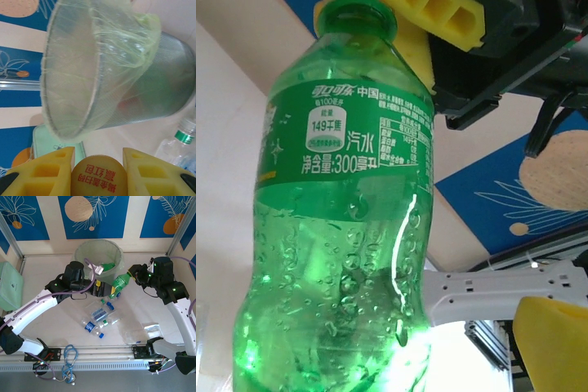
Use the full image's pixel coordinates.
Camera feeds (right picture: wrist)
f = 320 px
does the green bottle @ (338, 245) fall within 2 inches of gripper tips
Yep.
